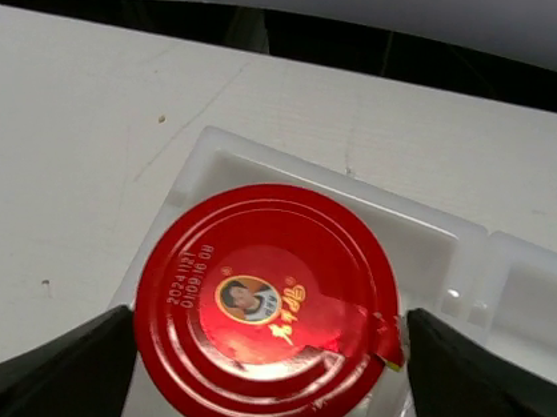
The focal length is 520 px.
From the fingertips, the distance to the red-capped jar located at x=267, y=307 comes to 0.9 in.
